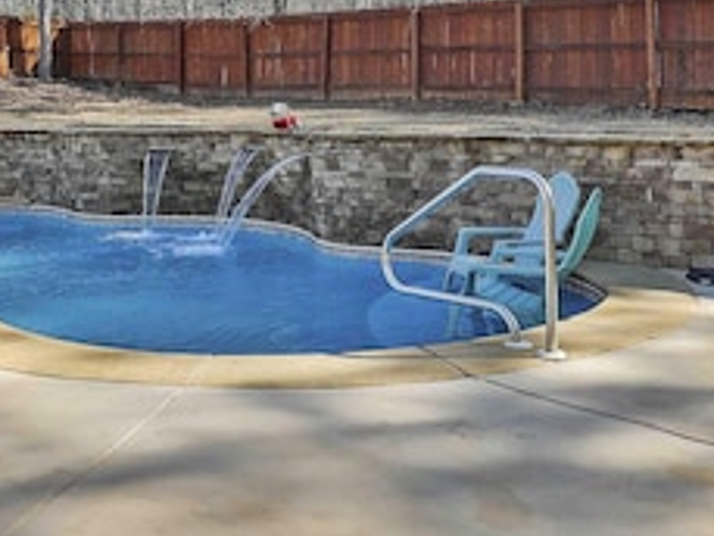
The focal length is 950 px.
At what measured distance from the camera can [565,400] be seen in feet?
11.3

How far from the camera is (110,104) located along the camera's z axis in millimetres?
16386

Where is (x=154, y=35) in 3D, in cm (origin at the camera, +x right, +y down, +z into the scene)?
(-424, -484, 1911)

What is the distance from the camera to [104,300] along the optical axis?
20.9 ft

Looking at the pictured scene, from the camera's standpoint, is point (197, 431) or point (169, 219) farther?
point (169, 219)

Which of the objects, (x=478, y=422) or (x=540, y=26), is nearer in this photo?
(x=478, y=422)

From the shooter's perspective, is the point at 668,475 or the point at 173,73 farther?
the point at 173,73

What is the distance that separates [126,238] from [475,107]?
6854mm

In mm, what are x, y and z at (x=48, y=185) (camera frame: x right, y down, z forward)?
(-3624, -979, 10908)

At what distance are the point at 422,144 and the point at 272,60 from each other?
30.5 ft

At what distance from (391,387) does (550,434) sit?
64 cm

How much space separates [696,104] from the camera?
38.6 ft

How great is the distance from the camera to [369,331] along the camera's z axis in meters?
5.86

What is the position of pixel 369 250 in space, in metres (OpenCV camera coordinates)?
(0.08, -0.16, 7.44)

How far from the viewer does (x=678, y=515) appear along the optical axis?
8.40 feet

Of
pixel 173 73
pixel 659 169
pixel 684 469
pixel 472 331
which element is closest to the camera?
pixel 684 469

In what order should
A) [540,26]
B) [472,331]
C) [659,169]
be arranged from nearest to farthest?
1. [472,331]
2. [659,169]
3. [540,26]

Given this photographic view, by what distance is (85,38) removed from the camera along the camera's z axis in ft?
67.6

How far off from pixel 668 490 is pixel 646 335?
1.76 m

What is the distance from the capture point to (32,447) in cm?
287

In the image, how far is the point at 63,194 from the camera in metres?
10.8

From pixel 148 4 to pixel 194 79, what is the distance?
535 inches

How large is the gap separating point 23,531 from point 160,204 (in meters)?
8.08
